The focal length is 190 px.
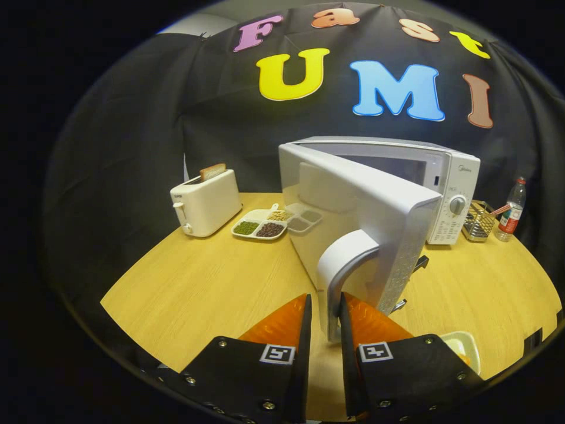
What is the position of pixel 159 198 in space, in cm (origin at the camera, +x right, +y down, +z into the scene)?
(-59.6, -7.7, 78.5)

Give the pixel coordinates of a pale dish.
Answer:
[463,348]

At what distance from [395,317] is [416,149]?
33.3 cm

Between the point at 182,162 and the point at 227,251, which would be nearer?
the point at 227,251

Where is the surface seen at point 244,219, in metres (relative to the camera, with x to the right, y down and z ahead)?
(-0.121, 0.027, 0.600)

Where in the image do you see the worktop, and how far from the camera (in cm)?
(196, 288), 34.7 cm

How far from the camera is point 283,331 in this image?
0.288 ft

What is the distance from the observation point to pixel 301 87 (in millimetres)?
616

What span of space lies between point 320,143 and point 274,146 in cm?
49.1

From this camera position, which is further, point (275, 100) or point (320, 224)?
point (275, 100)

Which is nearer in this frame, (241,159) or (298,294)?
(298,294)

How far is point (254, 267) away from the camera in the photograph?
39.5 cm

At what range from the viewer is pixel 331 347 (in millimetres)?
192

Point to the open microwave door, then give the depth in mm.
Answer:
[354, 223], 133 mm

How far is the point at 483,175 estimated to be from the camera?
1.421ft

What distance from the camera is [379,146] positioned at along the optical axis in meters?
0.292

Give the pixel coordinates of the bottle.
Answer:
(512,212)

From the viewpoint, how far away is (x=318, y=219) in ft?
0.701

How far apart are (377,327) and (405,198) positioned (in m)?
0.085

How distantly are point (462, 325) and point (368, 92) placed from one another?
2.711 feet

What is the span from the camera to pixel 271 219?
1.915 ft
